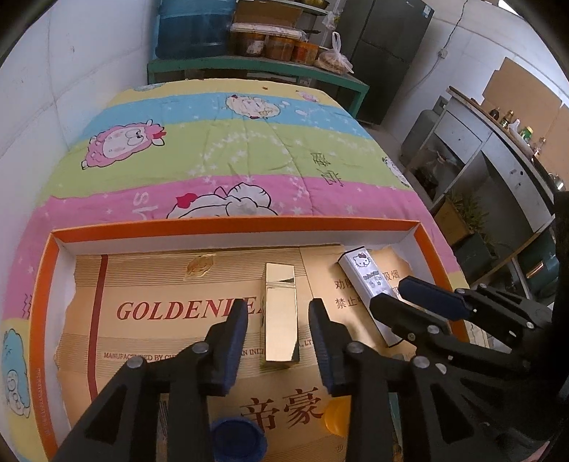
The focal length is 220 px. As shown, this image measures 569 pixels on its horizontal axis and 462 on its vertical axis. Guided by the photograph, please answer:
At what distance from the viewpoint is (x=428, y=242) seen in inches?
6.64

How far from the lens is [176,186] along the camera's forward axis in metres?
0.179

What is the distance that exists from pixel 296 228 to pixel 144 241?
0.101m

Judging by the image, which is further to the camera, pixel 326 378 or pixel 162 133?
pixel 162 133

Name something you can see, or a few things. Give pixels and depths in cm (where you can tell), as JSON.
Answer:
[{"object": "blue cap", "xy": [235, 441]}, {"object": "gold bar", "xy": [281, 317], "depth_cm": 11.2}, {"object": "cardboard", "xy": [166, 283], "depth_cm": 12.5}, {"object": "tray", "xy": [224, 225], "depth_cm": 13.2}]

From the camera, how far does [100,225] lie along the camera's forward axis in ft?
0.338

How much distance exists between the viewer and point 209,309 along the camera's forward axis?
0.402ft

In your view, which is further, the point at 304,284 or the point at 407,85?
the point at 407,85

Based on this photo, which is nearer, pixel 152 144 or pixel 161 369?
pixel 161 369

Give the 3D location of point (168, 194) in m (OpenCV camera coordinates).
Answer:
(-0.099, -0.033, 0.171)

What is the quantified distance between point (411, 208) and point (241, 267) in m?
0.221

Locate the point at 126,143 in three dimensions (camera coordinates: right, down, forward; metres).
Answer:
(-0.191, -0.112, 0.207)

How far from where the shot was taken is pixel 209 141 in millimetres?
232

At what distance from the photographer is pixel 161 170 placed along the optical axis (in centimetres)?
18.9

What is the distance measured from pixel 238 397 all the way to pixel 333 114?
0.441m

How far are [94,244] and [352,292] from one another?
188 mm

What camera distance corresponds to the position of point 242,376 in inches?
4.00

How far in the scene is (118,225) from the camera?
10.8 cm
